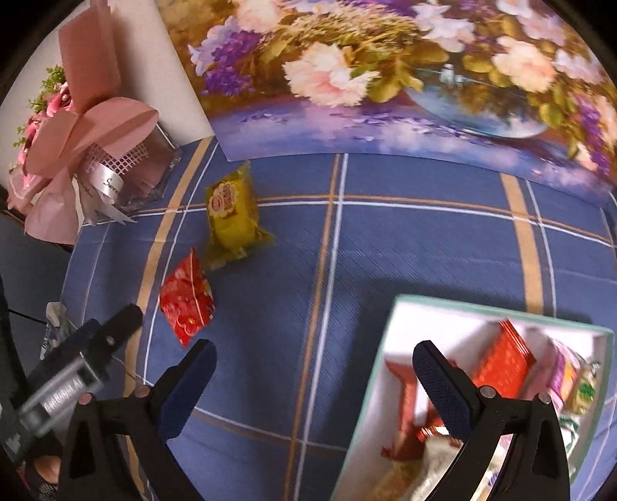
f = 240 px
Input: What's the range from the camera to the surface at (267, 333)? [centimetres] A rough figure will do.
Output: It's 20 centimetres away.
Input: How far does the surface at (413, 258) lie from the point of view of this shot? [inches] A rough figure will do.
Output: That's 8 inches.
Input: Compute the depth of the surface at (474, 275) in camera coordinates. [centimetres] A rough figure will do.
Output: Roughly 18 centimetres from the viewpoint.
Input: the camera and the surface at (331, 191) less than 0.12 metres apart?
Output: No
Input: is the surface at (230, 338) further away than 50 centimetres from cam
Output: No
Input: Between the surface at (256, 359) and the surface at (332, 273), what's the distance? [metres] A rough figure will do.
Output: 0.10 metres or so.
